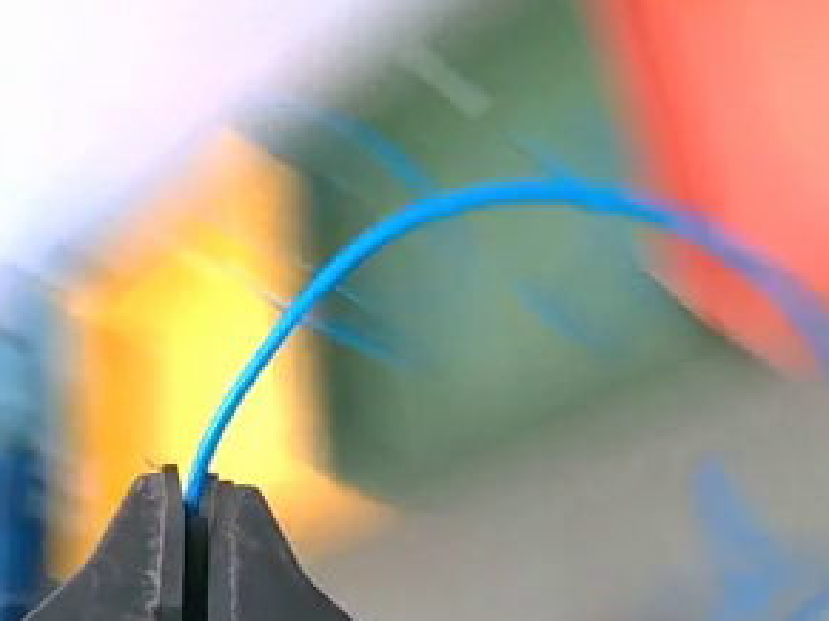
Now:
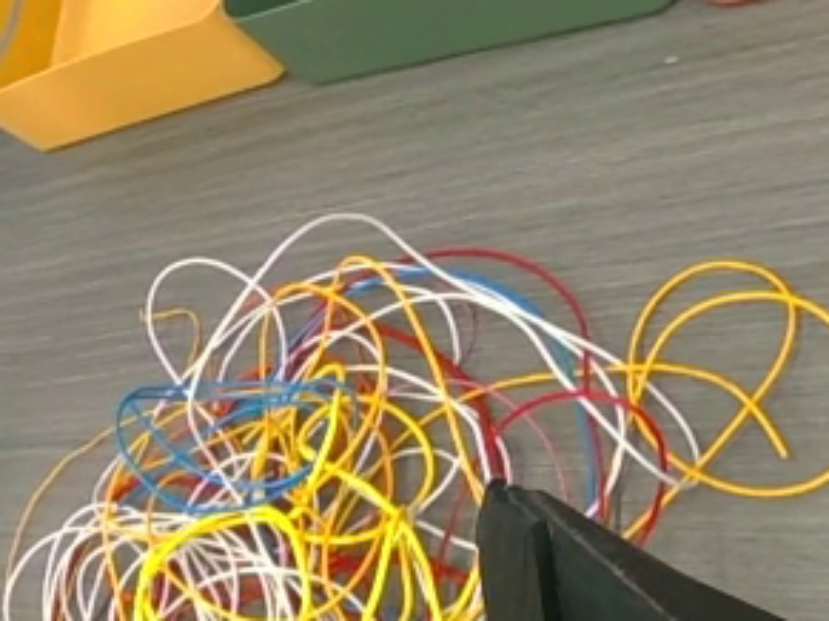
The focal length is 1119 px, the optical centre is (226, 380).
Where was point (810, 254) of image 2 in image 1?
out of view
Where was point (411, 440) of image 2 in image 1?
out of view
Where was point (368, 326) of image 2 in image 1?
out of view
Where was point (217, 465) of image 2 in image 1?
out of view
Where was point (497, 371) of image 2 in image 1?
out of view
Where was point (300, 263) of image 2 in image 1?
out of view
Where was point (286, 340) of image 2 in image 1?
out of view
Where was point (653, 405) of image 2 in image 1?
out of view
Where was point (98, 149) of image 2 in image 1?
hidden
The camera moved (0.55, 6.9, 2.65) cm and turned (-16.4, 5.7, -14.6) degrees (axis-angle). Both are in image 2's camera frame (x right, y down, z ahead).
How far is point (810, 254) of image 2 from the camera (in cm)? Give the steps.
Same point in image 1: out of view, so can't triangulate
Depth by eye ≈ 35.3 cm
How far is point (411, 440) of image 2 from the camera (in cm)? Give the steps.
Same point in image 1: out of view, so can't triangulate
Depth by eye ≈ 41.7 cm
